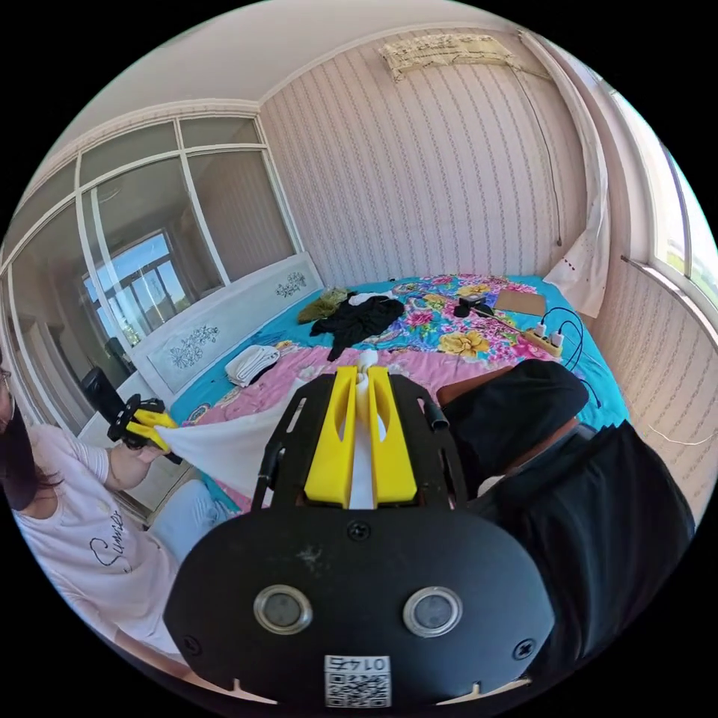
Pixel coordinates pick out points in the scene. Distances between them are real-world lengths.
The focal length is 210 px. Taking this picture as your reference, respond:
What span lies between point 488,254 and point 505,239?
7.39 inches

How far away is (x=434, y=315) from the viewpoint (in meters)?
1.09

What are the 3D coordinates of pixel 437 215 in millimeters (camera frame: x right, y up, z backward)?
(592, 1161, -1315)

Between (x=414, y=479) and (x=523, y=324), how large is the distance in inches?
43.96

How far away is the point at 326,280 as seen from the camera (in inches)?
85.43

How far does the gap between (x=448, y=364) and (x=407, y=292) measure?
846 mm

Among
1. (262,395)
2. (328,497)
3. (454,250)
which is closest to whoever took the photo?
(328,497)

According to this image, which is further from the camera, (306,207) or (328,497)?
(306,207)

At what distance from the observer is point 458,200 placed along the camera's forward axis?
45.89 inches

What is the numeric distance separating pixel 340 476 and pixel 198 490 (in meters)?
0.91

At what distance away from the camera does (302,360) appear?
3.427 ft

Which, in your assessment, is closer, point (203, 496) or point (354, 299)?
point (203, 496)

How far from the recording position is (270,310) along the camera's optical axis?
1.70m

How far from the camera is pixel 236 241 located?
2.13 meters

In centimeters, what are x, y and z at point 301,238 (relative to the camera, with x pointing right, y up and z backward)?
(-62.9, 135.7, -193.8)

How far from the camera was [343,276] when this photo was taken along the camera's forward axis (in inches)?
80.44

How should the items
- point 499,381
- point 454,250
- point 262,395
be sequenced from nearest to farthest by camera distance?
point 499,381 → point 262,395 → point 454,250

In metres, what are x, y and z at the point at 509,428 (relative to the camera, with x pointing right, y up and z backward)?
(0.306, -0.126, -0.359)

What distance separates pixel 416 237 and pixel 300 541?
1889 millimetres

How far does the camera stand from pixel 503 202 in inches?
39.85

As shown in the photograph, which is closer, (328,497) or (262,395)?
(328,497)

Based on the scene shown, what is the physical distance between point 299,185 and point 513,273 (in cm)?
207.7

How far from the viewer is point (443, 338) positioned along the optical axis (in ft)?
2.97
